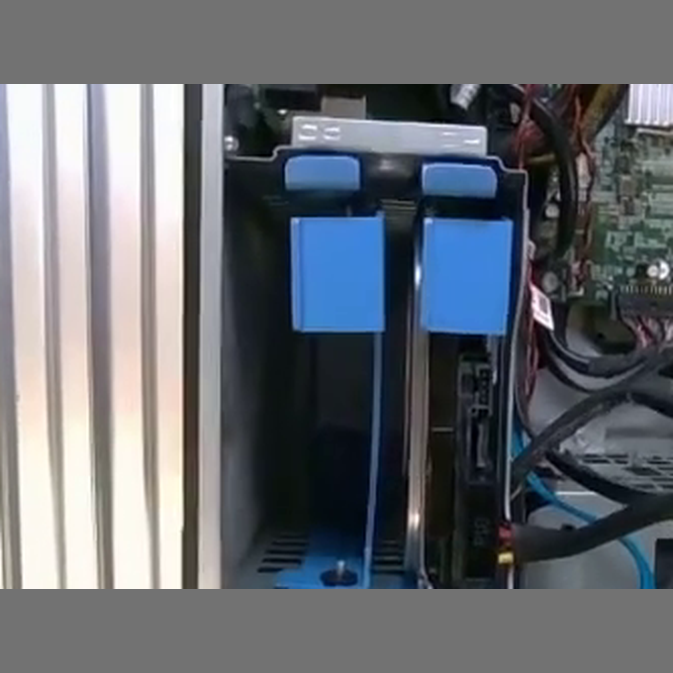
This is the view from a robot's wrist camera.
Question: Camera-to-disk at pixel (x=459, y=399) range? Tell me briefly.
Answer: Roughly 7.5 in.

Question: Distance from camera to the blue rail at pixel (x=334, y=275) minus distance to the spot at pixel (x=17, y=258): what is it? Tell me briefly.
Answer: Looks like -6.4 in.

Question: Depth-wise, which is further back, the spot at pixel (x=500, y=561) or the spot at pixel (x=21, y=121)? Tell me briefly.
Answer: The spot at pixel (x=21, y=121) is deeper.

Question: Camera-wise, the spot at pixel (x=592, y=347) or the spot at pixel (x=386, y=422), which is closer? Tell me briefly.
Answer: Pretty sure it's the spot at pixel (x=386, y=422).

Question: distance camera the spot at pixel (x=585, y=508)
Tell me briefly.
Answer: Estimated at 8.9 in.

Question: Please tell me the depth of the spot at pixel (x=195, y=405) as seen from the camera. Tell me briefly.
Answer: 7.0 in or so.

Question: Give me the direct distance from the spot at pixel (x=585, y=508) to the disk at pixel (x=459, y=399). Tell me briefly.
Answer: The distance is about 2.6 in.

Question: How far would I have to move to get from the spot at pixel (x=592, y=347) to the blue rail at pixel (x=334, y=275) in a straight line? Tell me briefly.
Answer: Estimated: 6.8 in.

